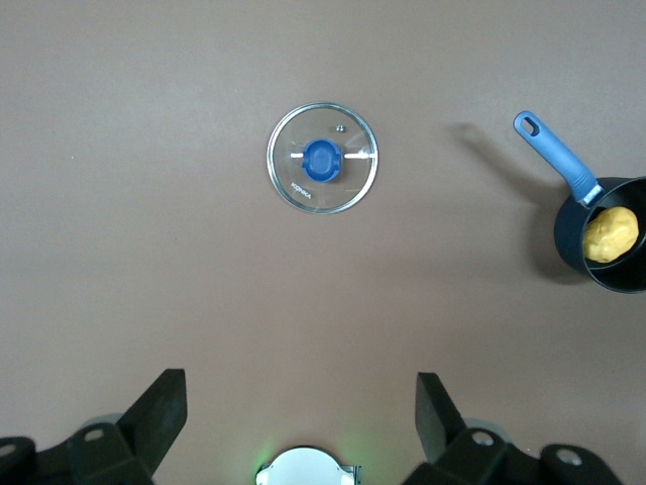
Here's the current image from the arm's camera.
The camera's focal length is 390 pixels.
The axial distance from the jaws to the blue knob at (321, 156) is 413mm.
